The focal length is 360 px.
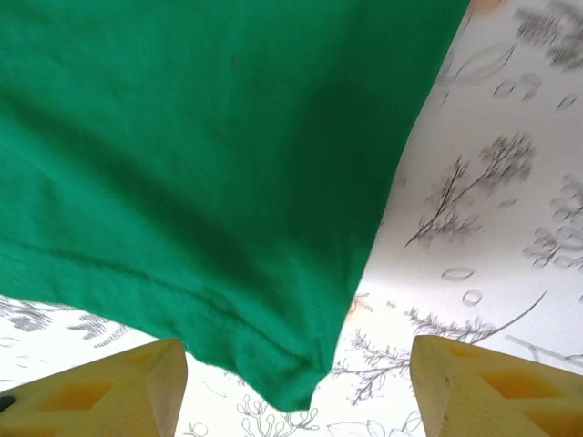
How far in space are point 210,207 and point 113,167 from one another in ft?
0.133

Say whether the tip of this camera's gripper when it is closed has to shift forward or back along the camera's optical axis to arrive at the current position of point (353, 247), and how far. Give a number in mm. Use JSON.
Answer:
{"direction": "forward", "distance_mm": 42}

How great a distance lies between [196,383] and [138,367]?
0.089 meters

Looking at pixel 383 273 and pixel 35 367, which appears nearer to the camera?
pixel 383 273

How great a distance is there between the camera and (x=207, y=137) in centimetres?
13.1

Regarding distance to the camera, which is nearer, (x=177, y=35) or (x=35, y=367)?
(x=177, y=35)

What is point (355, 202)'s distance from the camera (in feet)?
0.434

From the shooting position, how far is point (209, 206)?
0.449ft

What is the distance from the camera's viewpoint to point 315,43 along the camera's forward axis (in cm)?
12.1

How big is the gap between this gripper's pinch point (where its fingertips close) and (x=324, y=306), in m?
0.047

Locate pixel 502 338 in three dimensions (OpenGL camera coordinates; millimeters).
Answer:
(82, -47, -138)

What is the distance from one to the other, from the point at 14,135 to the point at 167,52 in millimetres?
68

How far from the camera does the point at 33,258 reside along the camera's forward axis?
0.146 meters

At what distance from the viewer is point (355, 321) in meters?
0.142

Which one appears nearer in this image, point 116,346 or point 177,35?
point 177,35

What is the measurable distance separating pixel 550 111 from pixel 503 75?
0.069 feet

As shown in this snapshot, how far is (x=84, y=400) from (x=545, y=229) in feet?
0.494

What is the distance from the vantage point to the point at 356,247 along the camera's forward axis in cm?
13.5

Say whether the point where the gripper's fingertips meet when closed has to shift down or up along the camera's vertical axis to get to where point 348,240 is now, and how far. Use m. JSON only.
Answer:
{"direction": "up", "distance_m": 0.027}

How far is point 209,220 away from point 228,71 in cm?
5.5

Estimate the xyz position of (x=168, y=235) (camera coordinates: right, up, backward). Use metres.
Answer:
(-0.049, -0.007, -0.139)

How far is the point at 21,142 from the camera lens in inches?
5.34

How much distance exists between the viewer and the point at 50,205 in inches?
5.53

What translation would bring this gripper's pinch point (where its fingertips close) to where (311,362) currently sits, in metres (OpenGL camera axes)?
(0.006, -0.021, -0.047)

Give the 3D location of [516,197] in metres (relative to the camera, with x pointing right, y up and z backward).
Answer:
(0.081, 0.008, -0.128)
